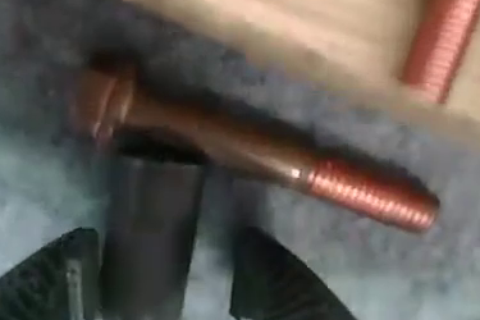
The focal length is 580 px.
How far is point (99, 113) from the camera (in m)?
0.114
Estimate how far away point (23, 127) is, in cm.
12.8
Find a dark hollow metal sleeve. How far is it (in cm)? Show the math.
Location: (156, 182)
Opposite edges: (106, 232), (192, 246)
Span in pixels = sqrt((192 - 106)**2 + (246 - 232)**2) = 87 px
Real span ~ 1.7 cm
Distance = focal length * real span / span in pixels = 580 * 1.7 / 87 = 11.3 cm
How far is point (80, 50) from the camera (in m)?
0.125
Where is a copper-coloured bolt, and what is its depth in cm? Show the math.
Location: (110, 103)
Opposite edges: (77, 94), (433, 196)
Span in pixels = sqrt((433 - 77)**2 + (196 - 94)**2) = 370 px
Real span ~ 7.5 cm
Distance = focal length * real span / span in pixels = 580 * 7.5 / 370 = 11.8 cm
